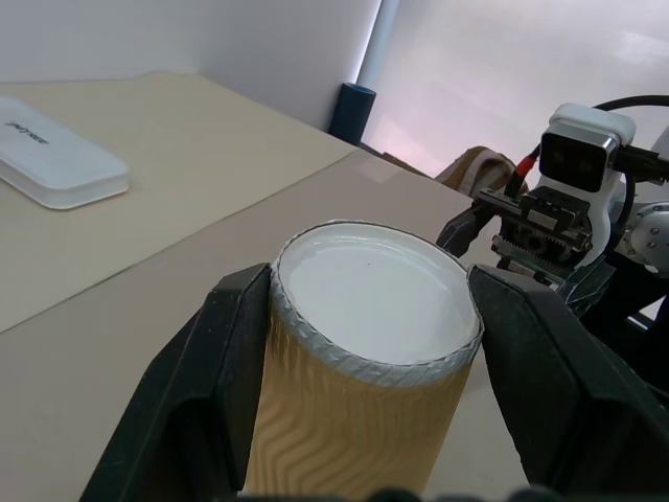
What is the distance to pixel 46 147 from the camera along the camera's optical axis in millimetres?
392

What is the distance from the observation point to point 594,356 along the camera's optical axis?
62mm

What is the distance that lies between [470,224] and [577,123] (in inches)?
3.35

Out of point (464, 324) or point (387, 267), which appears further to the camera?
point (387, 267)

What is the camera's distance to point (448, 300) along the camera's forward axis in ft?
0.36

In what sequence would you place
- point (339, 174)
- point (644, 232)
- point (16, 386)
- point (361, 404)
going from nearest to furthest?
point (361, 404) < point (16, 386) < point (644, 232) < point (339, 174)

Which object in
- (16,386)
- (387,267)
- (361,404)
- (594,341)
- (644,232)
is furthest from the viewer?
(644,232)

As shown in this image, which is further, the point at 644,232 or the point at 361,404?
the point at 644,232

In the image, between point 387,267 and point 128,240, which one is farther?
point 128,240

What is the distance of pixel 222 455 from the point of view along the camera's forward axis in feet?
0.21

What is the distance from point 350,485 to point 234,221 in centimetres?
36.6

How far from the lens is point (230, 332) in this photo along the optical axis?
0.07m

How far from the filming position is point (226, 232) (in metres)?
0.41

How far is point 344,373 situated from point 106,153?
0.43 m

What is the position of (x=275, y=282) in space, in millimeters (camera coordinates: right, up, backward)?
(-14, -7, -98)

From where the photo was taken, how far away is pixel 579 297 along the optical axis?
210 millimetres

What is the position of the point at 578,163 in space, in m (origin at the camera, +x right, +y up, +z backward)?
(0.148, 0.053, -0.248)

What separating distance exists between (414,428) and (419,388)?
0.041ft

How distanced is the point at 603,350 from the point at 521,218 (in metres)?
0.23

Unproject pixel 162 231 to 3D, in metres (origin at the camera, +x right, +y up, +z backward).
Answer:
(-0.157, 0.018, -0.382)

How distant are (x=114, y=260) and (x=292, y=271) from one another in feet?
0.91

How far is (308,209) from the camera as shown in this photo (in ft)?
1.67

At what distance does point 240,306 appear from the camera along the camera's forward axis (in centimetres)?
7.5
